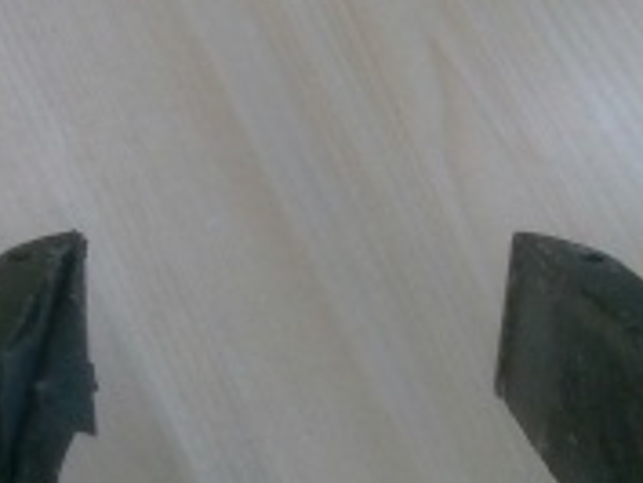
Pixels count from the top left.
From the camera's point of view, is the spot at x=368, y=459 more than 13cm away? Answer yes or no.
Yes
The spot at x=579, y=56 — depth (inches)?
9.9in
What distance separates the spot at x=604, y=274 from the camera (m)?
0.091m
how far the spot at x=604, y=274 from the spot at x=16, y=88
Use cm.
13.4cm
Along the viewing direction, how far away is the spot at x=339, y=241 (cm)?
19.6cm
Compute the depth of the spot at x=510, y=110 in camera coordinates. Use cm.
23.3cm
